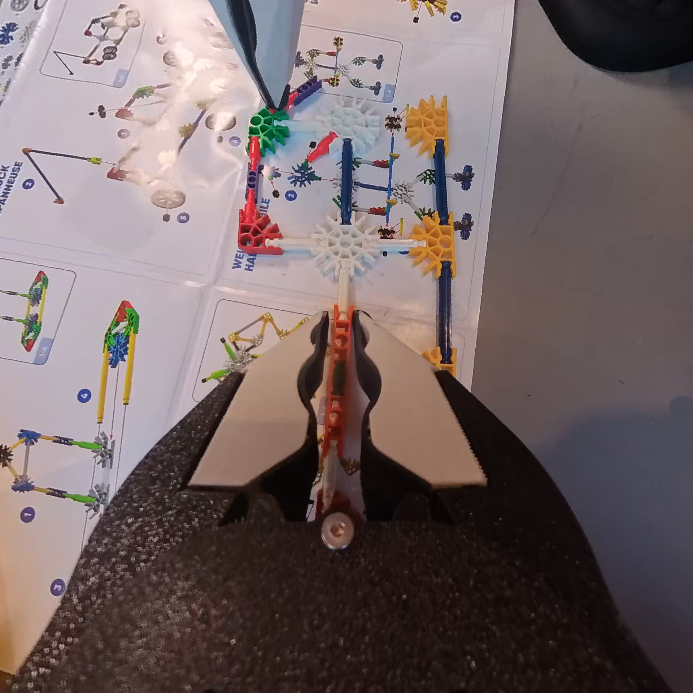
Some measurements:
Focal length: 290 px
depth to the surface at (116, 440) - 5.6 inches
more distant: the surface at (306, 344) or the surface at (136, 300) - the surface at (136, 300)
the surface at (664, 202) depth from viewpoint - 6.5 inches
camera depth of the surface at (330, 214) - 6.5 inches
lens-to-surface at (80, 194) distance - 6.5 inches
spatial distance the surface at (116, 440) to the surface at (689, 684) - 11.0 inches
estimated depth of the surface at (689, 684) - 5.0 inches
